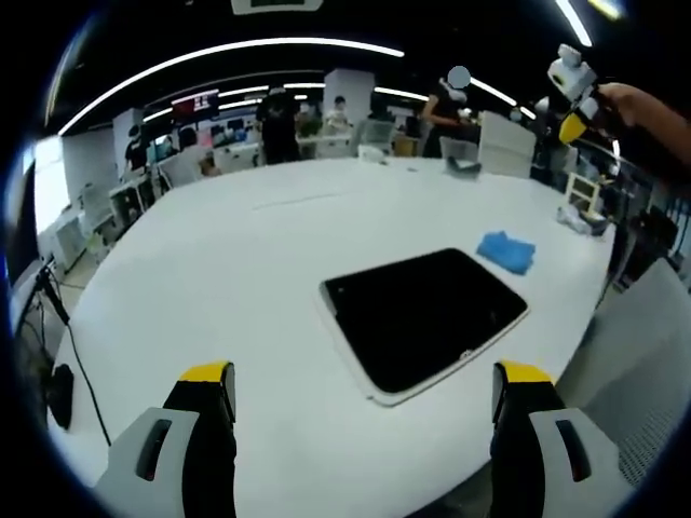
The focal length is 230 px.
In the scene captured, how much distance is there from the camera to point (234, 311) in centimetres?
23.4

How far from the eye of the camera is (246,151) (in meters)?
2.317

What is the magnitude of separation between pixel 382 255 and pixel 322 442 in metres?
0.261

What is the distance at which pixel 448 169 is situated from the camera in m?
0.936

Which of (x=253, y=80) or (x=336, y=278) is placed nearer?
(x=336, y=278)

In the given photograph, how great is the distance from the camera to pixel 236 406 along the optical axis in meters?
0.143

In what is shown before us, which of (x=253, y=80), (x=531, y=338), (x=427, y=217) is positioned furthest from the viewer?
(x=253, y=80)

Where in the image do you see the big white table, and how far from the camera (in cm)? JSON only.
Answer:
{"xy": [238, 259], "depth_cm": 32.1}

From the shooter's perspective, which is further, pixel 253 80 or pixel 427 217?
pixel 253 80

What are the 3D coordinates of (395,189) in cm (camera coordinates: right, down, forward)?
(11.2, -21.7, 63.8)

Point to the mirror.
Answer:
(423, 318)

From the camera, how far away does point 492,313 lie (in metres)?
0.230

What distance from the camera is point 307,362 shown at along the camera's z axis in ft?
0.618

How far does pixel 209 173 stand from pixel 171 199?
1.654 m

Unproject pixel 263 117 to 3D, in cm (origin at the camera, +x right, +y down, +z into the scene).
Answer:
(-98.8, -155.7, 192.1)

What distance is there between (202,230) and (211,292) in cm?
24.2

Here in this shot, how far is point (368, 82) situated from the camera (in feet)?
11.527

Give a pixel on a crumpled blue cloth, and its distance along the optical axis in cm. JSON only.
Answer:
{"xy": [506, 250], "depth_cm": 33.0}

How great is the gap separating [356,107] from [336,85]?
62.3 centimetres

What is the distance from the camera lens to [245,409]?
142 mm

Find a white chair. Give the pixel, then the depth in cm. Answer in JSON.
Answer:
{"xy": [505, 142], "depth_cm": 103.4}
